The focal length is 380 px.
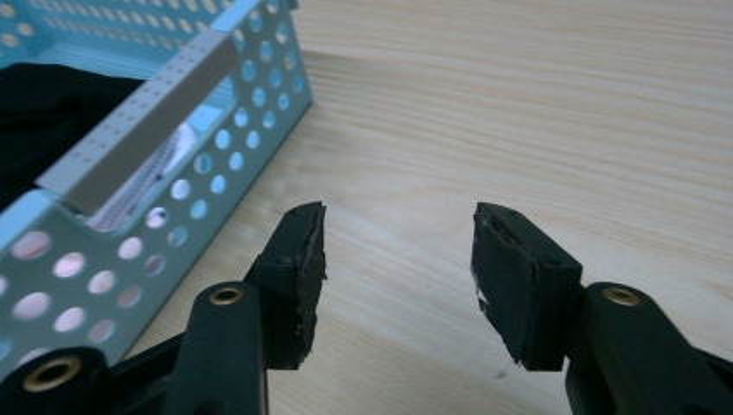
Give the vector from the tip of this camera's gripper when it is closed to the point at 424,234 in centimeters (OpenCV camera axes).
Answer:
(1.8, 0.6, 6.3)

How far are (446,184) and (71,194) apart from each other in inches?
5.88

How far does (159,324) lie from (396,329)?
10.6 cm

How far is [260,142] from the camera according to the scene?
0.651ft

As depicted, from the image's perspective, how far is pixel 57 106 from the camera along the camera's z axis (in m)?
0.186

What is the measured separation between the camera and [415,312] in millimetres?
155

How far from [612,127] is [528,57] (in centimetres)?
7.0

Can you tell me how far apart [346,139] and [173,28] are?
14.2 cm

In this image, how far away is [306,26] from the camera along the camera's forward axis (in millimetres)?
289

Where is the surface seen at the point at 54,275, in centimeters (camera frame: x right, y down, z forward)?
(-10.0, 2.2, 11.9)

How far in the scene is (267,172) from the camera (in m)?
0.210

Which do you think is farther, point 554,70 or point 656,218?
point 554,70

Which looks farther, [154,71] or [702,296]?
[154,71]

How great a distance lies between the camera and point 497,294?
8.3 centimetres

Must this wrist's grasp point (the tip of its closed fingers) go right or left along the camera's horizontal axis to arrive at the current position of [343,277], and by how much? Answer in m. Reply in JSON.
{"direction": "left", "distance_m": 0.019}

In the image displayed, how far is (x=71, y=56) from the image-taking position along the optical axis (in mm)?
309

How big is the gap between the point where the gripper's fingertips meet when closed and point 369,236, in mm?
67

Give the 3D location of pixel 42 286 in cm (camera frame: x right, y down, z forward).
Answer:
(-10.2, 2.5, 11.7)

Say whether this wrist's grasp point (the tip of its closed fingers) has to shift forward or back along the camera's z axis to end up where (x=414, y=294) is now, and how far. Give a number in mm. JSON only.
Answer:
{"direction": "forward", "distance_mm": 47}

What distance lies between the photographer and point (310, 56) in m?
0.266

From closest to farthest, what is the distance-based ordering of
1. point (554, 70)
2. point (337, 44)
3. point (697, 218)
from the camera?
1. point (697, 218)
2. point (554, 70)
3. point (337, 44)

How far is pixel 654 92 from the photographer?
20.3 centimetres

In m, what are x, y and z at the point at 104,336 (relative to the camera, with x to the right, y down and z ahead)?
(-0.102, 0.051, 0.146)

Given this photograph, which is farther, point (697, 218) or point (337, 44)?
point (337, 44)

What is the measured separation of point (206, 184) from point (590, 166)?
183 millimetres

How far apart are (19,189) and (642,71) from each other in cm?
33.0

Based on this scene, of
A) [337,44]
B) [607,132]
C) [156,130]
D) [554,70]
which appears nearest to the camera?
[156,130]
